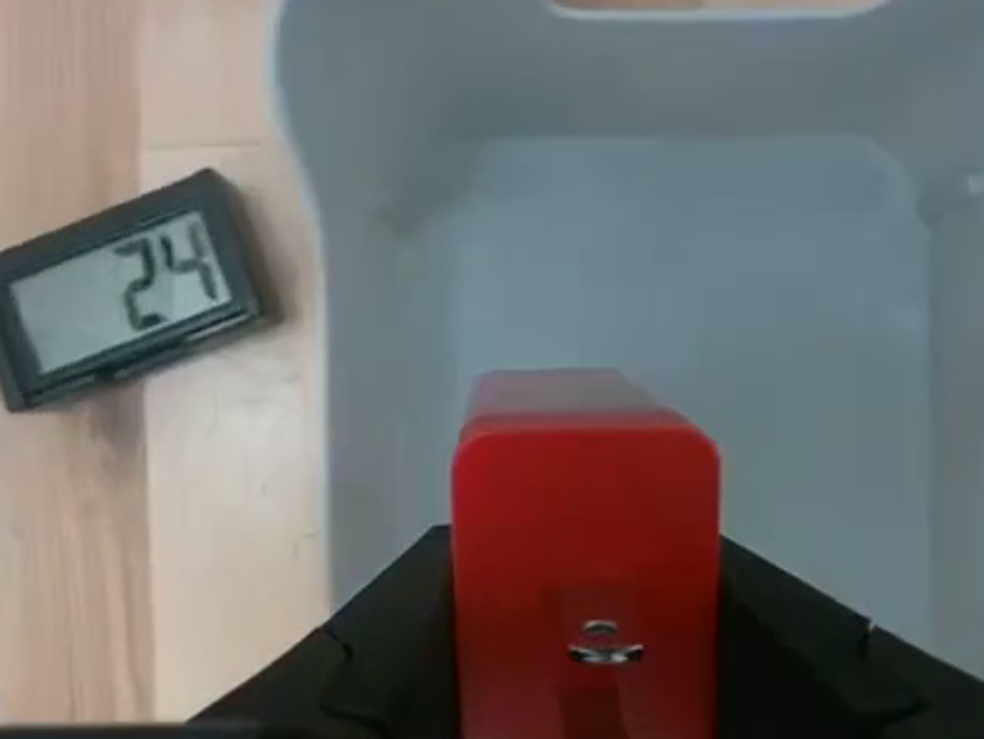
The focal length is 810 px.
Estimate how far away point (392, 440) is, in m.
0.191
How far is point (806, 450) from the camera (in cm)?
19.0
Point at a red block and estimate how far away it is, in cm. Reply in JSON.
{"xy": [583, 464], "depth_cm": 8.4}
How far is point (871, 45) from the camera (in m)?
0.146
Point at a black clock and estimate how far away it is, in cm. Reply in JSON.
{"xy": [115, 293], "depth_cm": 18.1}
